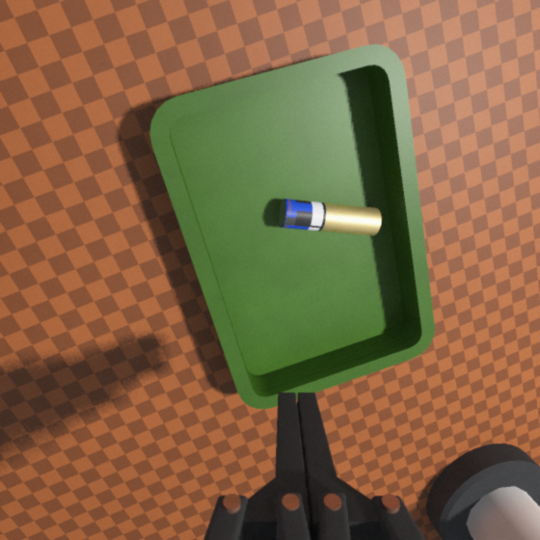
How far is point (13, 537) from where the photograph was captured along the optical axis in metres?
0.256

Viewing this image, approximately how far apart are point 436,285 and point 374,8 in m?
0.152

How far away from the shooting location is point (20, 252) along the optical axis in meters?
0.202

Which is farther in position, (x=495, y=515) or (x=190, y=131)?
(x=495, y=515)

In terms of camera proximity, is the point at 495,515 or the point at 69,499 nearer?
the point at 69,499

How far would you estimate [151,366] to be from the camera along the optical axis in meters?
0.236

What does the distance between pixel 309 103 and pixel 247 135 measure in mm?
33

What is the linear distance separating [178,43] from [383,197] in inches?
4.84

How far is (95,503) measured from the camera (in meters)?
0.259

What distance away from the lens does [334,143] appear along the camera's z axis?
211 millimetres

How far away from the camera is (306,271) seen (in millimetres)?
232

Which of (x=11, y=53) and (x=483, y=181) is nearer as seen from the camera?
(x=11, y=53)

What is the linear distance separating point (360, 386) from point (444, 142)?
0.497 feet

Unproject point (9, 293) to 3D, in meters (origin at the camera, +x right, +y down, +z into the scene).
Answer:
(-0.126, 0.011, 0.207)

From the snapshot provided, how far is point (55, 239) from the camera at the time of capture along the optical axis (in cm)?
20.3

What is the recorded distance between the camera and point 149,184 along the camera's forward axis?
20.3 cm

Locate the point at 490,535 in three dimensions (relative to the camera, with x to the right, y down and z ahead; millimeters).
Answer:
(146, 176, 282)
